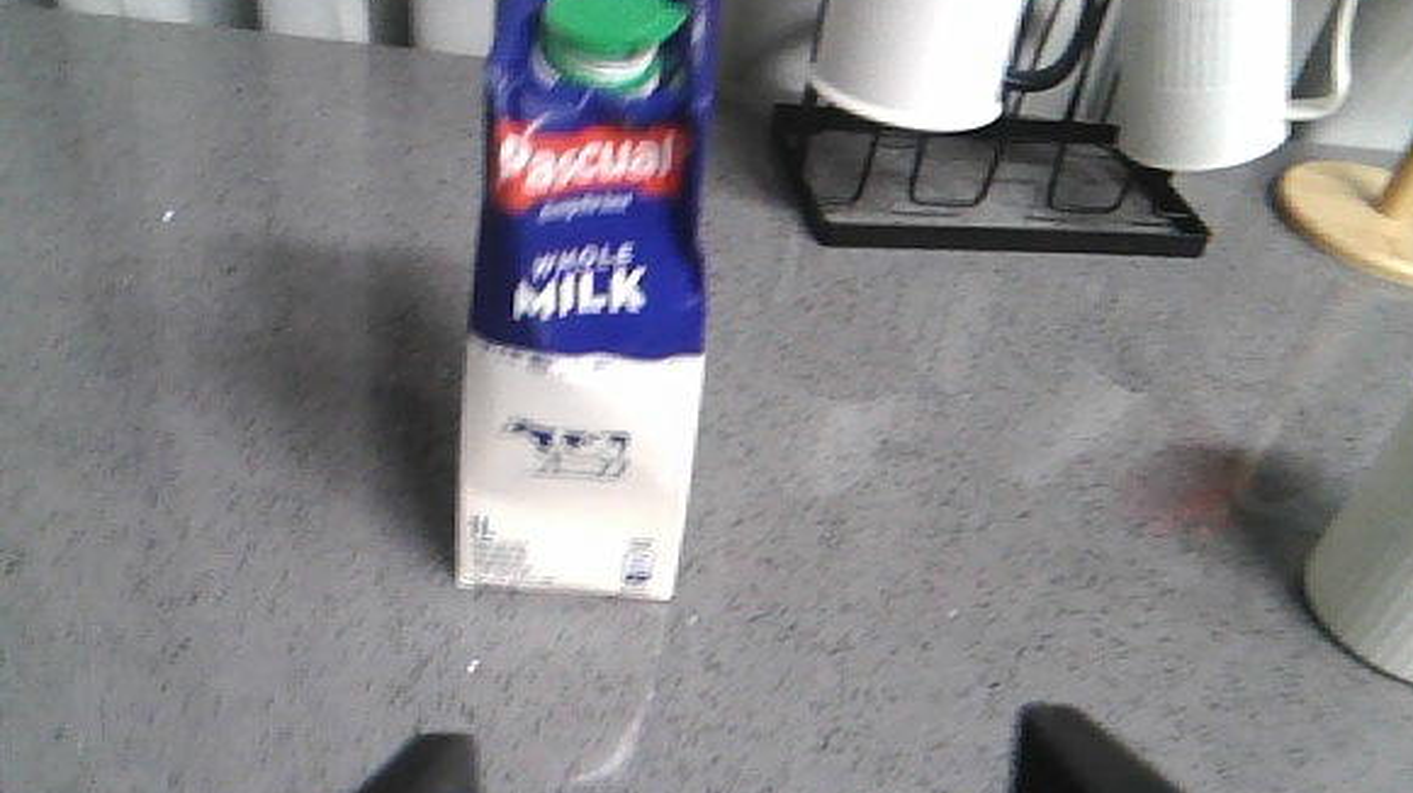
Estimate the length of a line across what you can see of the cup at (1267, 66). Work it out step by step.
Physical size ≈ 10.7 cm
Edges: (1122, 66), (1348, 66)
Apparent size = 1348 − 1122 = 226 px
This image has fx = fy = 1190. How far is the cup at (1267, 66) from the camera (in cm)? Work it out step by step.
Distance from the camera = focal length × physical size / apparent size = 1190 × 10.7 / 226 = 56.3 cm
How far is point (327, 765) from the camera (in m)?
0.35
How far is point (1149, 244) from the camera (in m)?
0.66
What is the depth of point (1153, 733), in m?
0.41
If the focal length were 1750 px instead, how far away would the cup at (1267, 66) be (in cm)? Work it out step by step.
Distance from the camera = focal length × physical size / apparent size = 1750 × 10.7 / 226 = 82.9 cm
